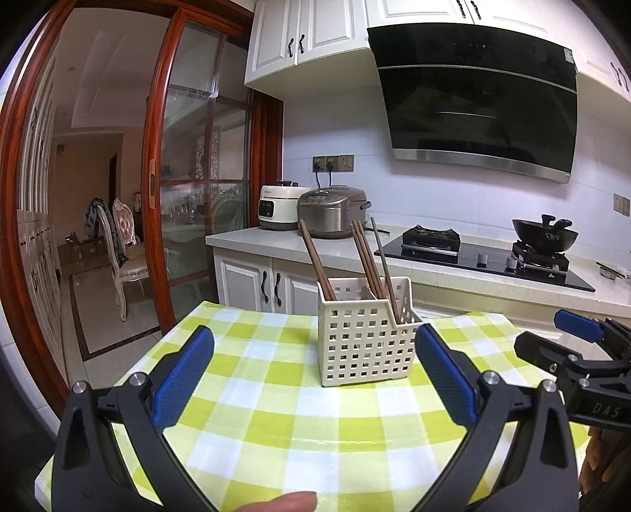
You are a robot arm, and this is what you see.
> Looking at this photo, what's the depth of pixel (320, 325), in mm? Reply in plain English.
The range from the camera to pixel (320, 325) is 334 mm.
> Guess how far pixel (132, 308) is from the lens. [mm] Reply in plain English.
The camera is separated from pixel (132, 308) by 1896 mm.
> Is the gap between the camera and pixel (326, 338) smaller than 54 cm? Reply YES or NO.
YES.
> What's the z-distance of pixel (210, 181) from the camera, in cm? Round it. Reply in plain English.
From where the picture was taken, pixel (210, 181) is about 120 cm away.
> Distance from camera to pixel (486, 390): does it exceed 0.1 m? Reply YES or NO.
NO.
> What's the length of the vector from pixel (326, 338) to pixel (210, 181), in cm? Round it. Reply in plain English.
A straight line from pixel (326, 338) to pixel (210, 181) would be 120 cm long.
